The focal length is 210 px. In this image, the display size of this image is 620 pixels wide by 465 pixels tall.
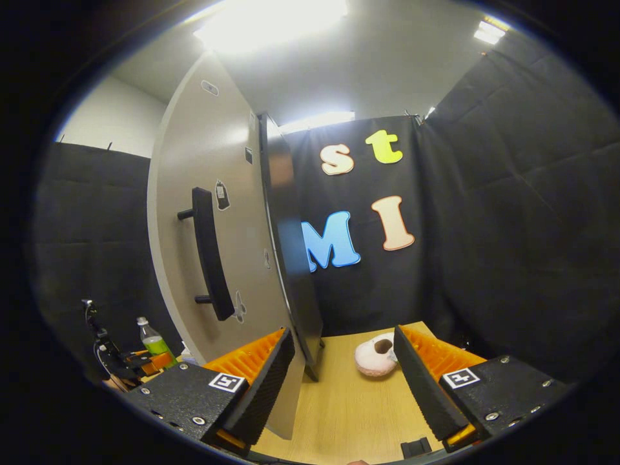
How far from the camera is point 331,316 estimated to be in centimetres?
98.7

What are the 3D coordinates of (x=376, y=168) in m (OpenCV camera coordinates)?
(0.355, -0.403, 1.057)

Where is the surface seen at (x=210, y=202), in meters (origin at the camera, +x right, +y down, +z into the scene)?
(-0.105, -0.035, 0.198)

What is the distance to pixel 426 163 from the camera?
3.082ft

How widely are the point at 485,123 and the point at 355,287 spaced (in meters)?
1.030

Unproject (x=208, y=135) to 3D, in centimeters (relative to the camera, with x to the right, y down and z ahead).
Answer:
(-15.7, -16.2, 25.3)

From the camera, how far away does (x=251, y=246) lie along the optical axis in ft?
1.196

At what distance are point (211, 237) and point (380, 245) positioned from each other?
0.904 m

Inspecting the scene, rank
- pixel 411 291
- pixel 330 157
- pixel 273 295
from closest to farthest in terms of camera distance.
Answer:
pixel 273 295 → pixel 411 291 → pixel 330 157

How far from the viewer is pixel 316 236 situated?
1066 millimetres

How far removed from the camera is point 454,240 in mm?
768

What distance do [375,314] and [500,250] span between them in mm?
679

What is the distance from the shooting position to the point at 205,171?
246mm

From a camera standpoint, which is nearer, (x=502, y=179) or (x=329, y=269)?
(x=502, y=179)

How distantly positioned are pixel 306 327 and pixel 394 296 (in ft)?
1.937

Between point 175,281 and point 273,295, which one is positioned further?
point 273,295

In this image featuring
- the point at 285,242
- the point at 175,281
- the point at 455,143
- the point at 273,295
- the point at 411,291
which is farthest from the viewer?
the point at 411,291

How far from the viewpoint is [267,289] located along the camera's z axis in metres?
0.384

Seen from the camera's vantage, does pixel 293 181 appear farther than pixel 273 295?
Yes

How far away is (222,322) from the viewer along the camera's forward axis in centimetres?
20.9

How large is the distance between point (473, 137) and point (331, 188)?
77.4cm

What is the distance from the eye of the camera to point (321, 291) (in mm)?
1015

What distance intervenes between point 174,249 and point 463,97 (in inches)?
43.36
